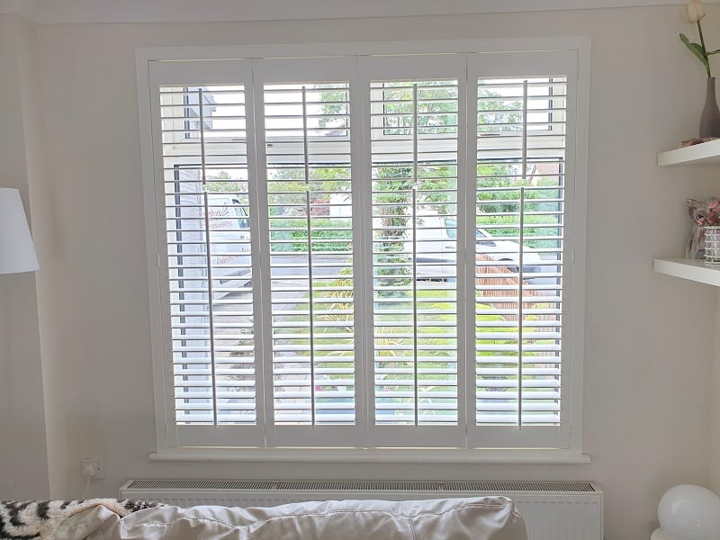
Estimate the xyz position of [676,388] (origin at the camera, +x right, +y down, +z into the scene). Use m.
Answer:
(1.26, 0.47, 2.09)

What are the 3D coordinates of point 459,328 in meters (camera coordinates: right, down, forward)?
(0.40, 0.24, 2.10)

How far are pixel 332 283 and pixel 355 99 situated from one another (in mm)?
730

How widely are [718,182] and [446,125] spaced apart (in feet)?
3.48

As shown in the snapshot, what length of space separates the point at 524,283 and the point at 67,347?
191cm

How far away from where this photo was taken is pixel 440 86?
2.01 m

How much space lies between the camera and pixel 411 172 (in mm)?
2049

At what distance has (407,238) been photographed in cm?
207

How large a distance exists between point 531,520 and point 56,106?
2.52m

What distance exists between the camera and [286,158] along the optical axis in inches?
82.0

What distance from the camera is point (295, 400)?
85.3 inches

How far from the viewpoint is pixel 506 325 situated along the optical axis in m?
2.06

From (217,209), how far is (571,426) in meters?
1.67

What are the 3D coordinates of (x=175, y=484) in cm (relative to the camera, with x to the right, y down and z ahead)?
(-77, 89, 218)

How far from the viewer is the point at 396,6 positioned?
200 cm

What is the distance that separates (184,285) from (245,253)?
0.30 metres

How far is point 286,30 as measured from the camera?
205 cm

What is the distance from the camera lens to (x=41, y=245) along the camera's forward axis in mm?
2117
